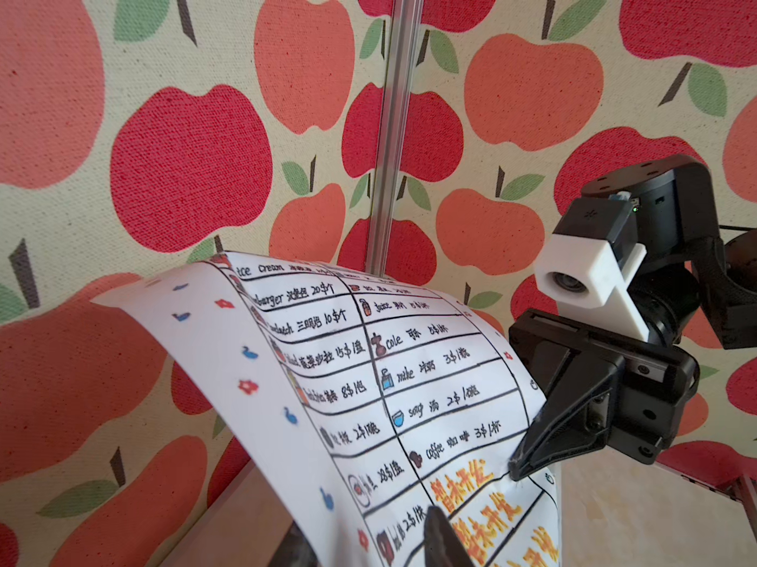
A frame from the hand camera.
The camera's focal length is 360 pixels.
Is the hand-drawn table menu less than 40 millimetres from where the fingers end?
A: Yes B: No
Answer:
B
